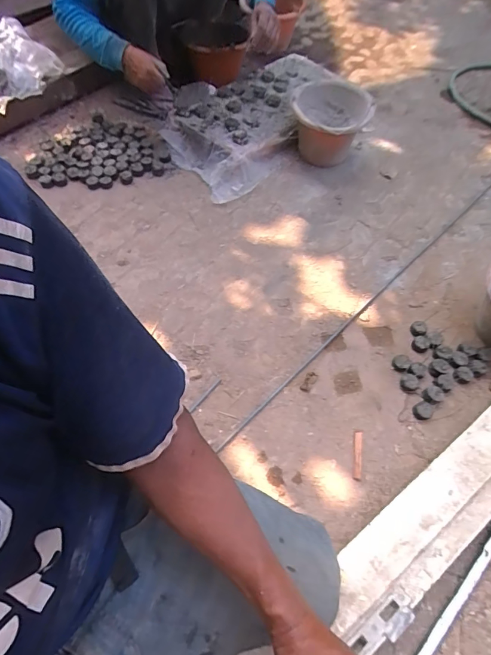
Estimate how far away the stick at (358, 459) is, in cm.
75.5
